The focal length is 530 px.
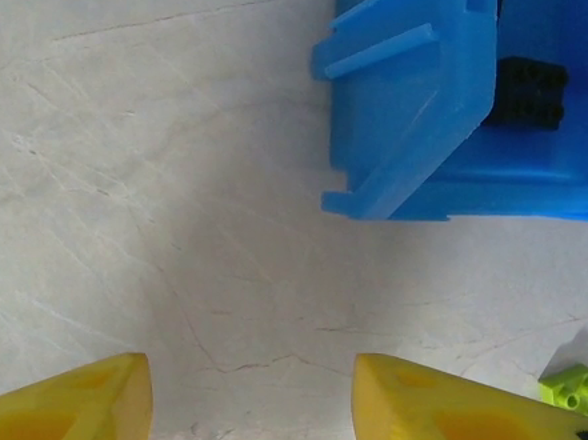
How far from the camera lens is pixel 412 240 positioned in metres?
0.267

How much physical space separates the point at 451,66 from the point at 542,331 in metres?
0.210

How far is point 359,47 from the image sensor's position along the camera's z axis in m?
0.199

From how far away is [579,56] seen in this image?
10.06 inches

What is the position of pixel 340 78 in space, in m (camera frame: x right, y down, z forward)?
(0.020, -0.063, 0.230)

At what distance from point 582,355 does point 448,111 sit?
232 mm

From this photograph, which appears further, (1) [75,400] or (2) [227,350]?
(2) [227,350]

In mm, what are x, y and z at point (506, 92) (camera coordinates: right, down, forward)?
(99, -60, 249)

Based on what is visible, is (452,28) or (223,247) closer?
(452,28)

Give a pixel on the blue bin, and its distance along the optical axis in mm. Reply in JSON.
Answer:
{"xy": [403, 116], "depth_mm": 171}

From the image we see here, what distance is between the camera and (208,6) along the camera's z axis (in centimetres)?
22.1

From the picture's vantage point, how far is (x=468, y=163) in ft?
0.869

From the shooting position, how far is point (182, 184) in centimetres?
22.5

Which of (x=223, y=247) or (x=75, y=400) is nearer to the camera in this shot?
(x=75, y=400)

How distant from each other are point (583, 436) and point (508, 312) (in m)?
0.239

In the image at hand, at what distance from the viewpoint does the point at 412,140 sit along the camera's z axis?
0.522 feet

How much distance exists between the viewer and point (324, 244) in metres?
0.251
